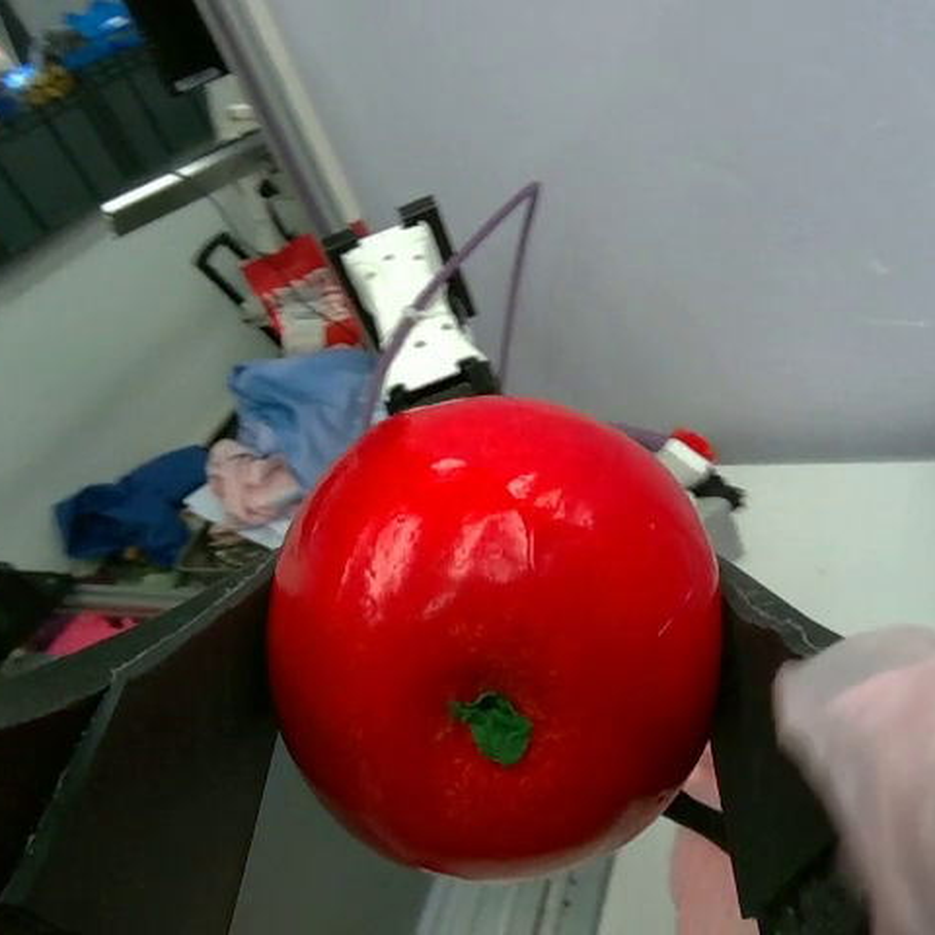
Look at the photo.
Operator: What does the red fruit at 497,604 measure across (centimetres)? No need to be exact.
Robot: 7 centimetres.
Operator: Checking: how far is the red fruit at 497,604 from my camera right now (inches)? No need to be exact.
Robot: 4 inches.
